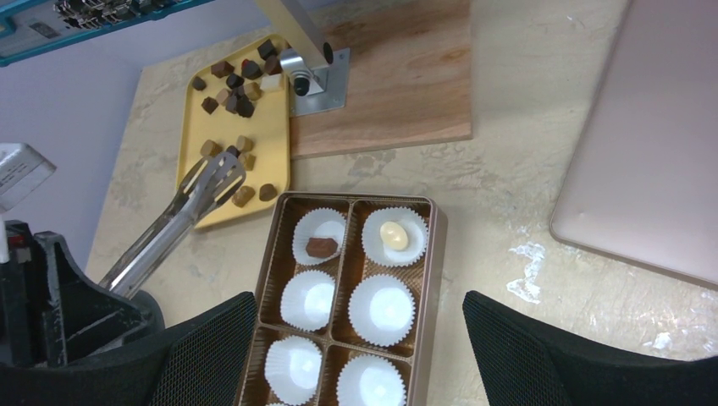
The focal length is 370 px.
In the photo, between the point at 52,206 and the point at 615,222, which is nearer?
the point at 615,222

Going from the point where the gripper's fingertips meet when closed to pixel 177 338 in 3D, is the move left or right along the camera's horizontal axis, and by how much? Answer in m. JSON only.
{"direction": "left", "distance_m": 0.043}

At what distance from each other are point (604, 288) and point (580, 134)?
0.517 ft

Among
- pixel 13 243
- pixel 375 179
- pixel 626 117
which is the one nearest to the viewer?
pixel 13 243

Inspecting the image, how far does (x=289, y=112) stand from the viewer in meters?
0.535

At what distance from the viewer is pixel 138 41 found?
0.730 meters

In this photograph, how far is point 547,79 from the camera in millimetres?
414

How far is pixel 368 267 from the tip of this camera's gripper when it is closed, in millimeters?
280

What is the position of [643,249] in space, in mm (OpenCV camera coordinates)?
(248, 38, 324)

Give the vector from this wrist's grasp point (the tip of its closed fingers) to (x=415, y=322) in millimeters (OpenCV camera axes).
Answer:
(53, 82, 229)

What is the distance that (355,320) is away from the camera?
0.394m

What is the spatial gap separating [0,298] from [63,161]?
0.569m

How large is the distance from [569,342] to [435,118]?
0.390 meters

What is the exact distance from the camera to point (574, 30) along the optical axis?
0.418 meters

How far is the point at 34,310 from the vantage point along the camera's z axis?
248mm

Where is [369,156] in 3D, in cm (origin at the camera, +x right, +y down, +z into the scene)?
(0.5, -6.7, 48.5)

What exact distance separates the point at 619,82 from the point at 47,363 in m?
0.549

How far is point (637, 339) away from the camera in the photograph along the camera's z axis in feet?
1.030

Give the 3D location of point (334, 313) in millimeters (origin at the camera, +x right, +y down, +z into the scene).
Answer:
(-34, 113, 391)

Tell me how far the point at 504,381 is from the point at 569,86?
394 millimetres

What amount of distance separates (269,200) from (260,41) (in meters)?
0.285

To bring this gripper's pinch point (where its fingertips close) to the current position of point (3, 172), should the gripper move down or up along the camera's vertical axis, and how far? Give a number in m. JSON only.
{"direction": "up", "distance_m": 0.058}

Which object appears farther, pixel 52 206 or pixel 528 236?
pixel 52 206

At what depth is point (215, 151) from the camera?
0.577 metres

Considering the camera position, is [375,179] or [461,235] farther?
[375,179]

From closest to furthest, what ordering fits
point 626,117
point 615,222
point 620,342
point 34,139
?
point 620,342, point 615,222, point 626,117, point 34,139

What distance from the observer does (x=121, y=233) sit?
663 mm
